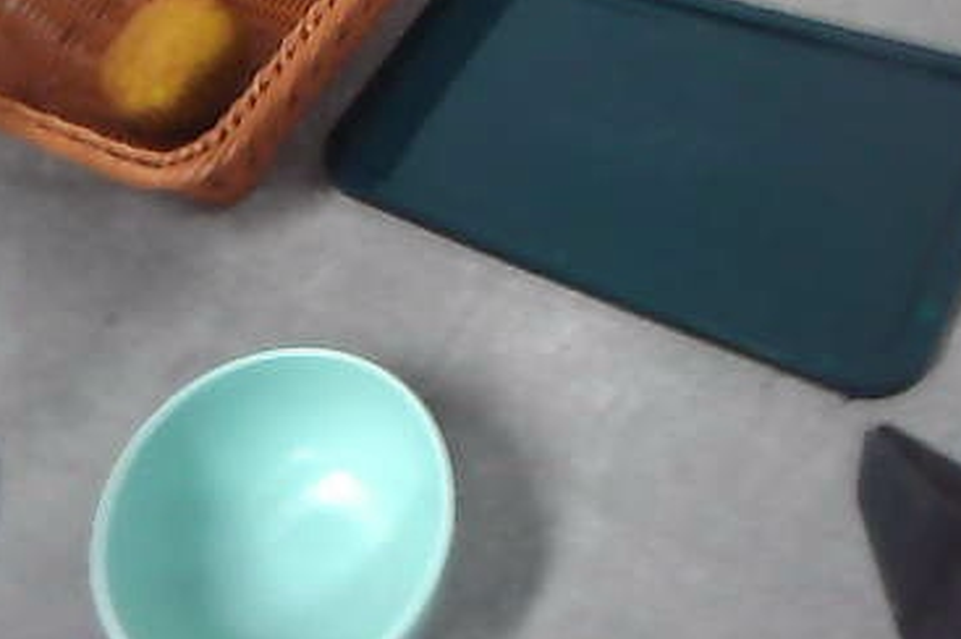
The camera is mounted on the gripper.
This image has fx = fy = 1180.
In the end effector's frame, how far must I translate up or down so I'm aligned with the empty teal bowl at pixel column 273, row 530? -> 7.9 in down.
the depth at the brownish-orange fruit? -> 19.8 in.
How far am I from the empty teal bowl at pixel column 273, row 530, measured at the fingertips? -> 12.8 in.
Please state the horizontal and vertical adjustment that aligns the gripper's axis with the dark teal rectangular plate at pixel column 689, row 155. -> 4.3 in right, 3.8 in down.
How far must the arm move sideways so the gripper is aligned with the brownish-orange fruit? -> 4.2 in left.
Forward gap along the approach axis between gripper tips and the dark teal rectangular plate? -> 14.1 in.
